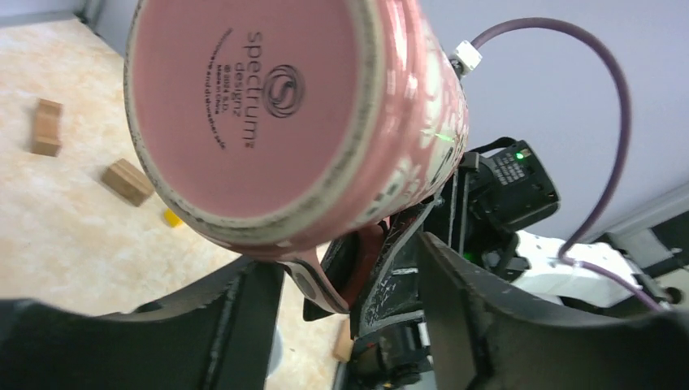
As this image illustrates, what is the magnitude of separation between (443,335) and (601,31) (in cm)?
66.9

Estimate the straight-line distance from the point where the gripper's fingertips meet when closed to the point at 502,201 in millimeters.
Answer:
165

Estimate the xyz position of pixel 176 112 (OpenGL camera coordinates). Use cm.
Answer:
(-4.5, 2.1, -9.0)

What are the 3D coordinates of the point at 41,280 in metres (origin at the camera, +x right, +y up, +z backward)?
(-0.328, -0.091, -0.368)

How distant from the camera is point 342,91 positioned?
0.071 metres

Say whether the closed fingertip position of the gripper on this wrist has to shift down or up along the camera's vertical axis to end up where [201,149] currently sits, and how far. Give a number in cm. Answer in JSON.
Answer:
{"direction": "up", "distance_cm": 3.1}

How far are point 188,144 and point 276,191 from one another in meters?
0.030

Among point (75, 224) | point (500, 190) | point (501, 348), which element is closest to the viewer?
point (501, 348)

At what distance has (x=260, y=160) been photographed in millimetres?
81

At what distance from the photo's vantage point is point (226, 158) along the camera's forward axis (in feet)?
0.279

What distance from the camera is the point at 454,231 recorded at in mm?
216

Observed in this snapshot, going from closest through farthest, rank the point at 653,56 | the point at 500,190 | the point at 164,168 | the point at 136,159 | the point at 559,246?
1. the point at 164,168
2. the point at 500,190
3. the point at 559,246
4. the point at 136,159
5. the point at 653,56

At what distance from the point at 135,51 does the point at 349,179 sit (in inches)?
2.79

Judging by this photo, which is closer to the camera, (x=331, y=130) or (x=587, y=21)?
(x=331, y=130)

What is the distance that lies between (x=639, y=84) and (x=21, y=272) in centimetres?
91.6

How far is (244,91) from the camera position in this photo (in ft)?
0.272

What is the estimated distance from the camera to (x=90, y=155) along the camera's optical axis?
48.6cm

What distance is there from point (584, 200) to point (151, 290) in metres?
0.773

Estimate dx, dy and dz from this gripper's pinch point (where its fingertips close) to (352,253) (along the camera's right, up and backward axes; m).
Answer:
(0.001, -0.009, -0.025)

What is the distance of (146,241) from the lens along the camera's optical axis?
471 millimetres

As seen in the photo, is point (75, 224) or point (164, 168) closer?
point (164, 168)

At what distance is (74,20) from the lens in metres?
0.610

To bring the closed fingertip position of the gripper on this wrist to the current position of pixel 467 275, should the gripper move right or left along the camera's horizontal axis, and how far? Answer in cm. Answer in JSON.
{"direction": "right", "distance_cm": 3.2}

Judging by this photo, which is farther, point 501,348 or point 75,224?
point 75,224

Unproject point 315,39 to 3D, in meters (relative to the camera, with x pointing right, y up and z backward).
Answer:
(-0.007, 0.033, -0.073)

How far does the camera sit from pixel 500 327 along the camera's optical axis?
0.217 feet

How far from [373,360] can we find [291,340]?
0.439ft
